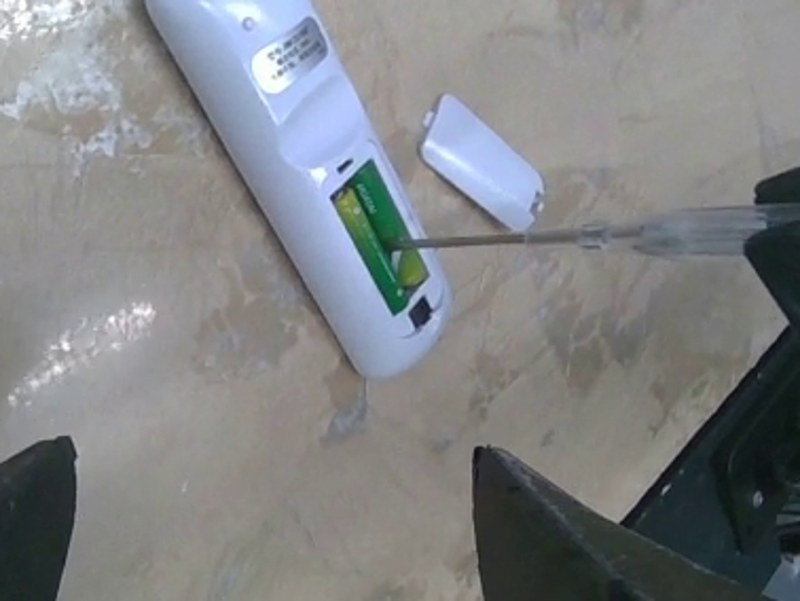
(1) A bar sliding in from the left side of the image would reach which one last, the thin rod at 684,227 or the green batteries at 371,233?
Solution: the thin rod
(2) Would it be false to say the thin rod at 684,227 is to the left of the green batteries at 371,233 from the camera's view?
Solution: yes
